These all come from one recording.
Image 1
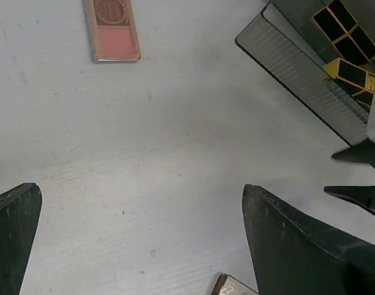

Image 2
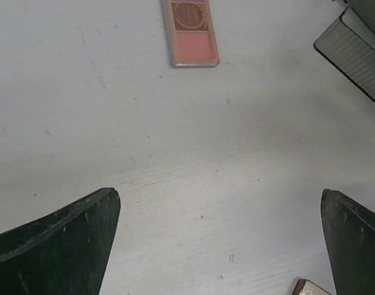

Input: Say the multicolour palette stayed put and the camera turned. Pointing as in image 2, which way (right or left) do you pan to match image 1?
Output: Right
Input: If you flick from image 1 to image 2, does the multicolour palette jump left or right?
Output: Right
